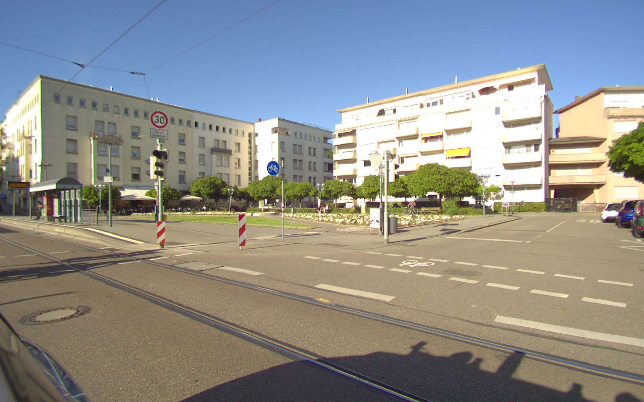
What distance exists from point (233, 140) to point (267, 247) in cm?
6055

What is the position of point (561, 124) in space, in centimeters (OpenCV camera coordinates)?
(3824, -1146, 5234)

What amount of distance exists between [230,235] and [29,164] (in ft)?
162

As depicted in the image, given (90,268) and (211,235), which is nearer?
(90,268)

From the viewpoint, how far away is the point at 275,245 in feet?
41.5

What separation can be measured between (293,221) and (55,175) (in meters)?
39.3

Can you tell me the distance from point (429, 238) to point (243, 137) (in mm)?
61117

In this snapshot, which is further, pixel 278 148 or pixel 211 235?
pixel 278 148

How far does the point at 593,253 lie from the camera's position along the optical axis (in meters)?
10.1

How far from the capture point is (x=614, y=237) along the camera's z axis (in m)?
15.5

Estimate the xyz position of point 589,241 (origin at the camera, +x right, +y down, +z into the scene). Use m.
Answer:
(11.02, 1.63, 13.52)

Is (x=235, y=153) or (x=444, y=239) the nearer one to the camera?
(x=444, y=239)

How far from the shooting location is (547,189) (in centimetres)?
4423

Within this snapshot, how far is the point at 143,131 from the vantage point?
181ft

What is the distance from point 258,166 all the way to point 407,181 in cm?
3661

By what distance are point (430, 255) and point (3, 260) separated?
39.6 feet

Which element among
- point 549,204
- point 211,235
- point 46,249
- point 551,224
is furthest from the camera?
point 549,204

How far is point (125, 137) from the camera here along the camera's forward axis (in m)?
53.1

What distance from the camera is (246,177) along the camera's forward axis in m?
71.2

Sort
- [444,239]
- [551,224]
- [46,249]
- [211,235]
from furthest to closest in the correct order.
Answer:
[551,224], [211,235], [444,239], [46,249]

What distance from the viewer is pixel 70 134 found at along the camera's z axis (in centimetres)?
4760

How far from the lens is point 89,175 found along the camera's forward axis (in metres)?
49.2

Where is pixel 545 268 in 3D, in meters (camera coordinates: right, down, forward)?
(5.14, 1.51, 7.54)
